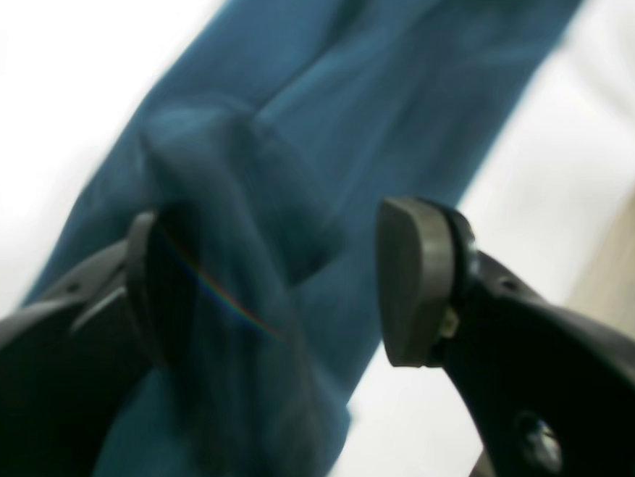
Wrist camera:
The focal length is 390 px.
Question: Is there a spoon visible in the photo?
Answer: No

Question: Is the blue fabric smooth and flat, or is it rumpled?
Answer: Rumpled, with folds

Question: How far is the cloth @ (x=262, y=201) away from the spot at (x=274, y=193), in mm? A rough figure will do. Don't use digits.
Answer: Seven millimetres

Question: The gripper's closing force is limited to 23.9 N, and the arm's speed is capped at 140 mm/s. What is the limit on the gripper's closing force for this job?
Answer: The gripper's closing force is limited to 23.9 N.

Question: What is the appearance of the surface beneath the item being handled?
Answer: The surface is plain and white.

